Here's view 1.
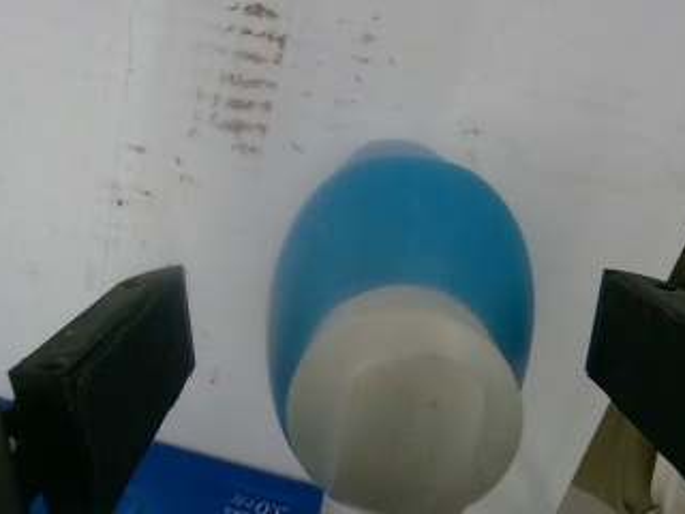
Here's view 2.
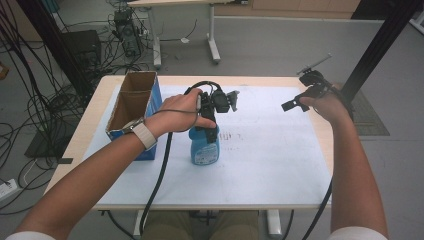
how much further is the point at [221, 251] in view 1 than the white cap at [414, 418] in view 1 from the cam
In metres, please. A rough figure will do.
approximately 0.20 meters
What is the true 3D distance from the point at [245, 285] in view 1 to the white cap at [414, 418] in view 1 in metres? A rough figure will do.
approximately 0.22 meters
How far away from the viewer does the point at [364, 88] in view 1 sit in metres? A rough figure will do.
approximately 0.23 meters
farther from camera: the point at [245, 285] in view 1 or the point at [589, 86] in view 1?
the point at [245, 285] in view 1
